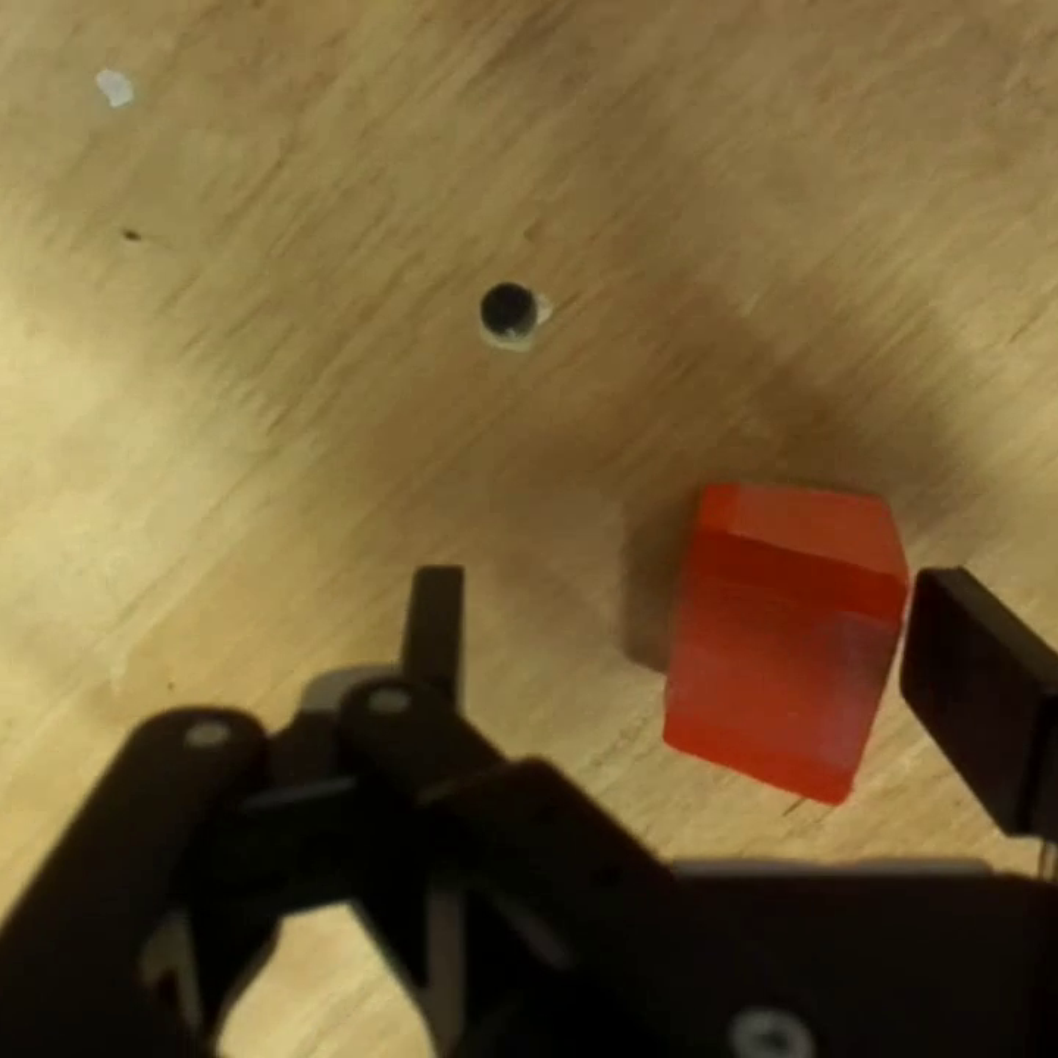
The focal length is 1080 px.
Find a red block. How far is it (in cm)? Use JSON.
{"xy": [795, 578], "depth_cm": 16.1}
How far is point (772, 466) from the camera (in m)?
0.188
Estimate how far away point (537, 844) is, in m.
0.089
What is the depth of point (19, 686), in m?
0.199
